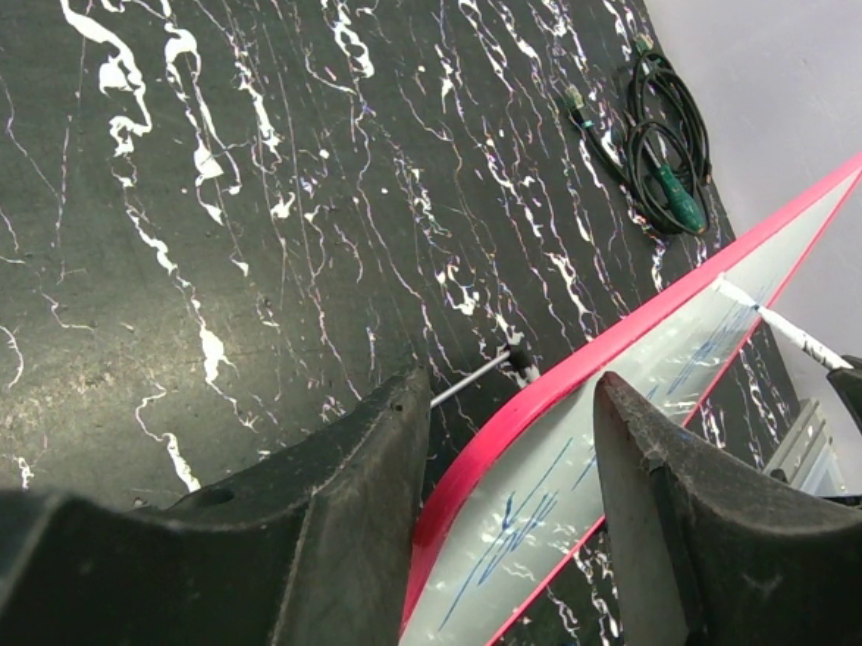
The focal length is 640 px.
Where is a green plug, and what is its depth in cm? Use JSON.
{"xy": [683, 206], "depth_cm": 72.6}
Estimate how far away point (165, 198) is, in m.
0.34
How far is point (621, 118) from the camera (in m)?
0.73
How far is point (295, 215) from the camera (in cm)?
39.3
